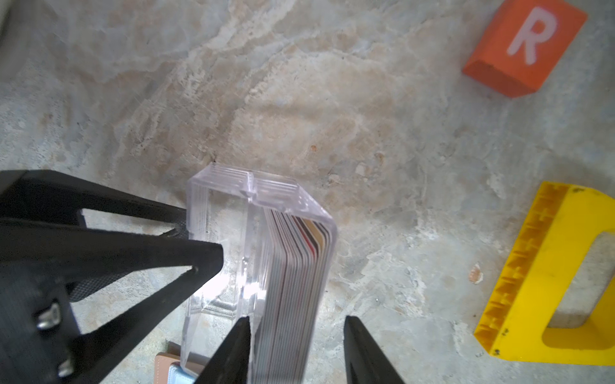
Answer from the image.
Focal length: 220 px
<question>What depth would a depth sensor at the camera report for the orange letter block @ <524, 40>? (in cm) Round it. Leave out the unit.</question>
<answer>9</answer>
